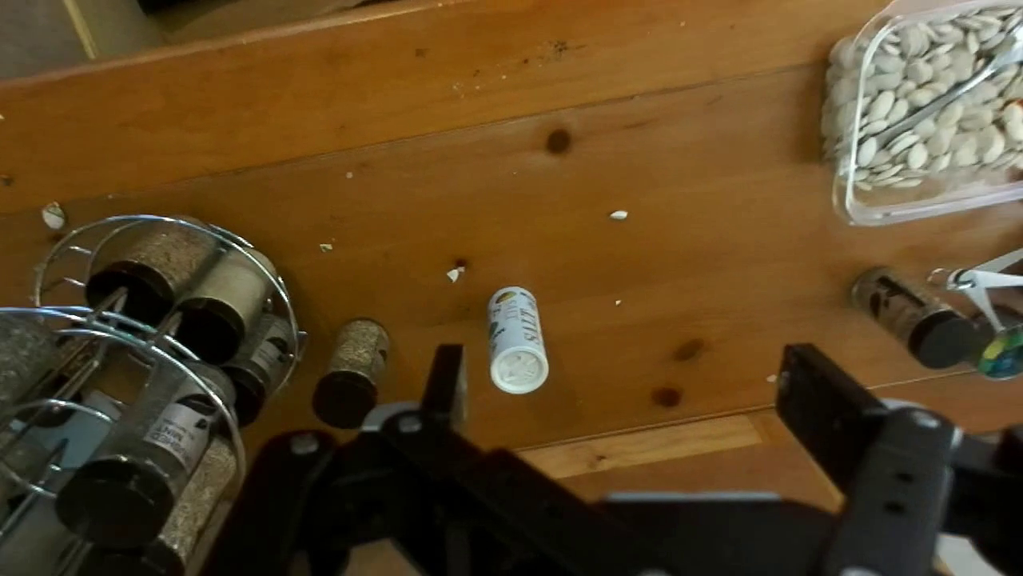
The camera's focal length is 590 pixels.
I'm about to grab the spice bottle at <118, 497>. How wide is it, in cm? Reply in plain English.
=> Side to side, the width of the spice bottle at <118, 497> is about 4.2 cm.
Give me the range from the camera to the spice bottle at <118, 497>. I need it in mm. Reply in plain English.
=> The distance from the camera to the spice bottle at <118, 497> is 252 mm.
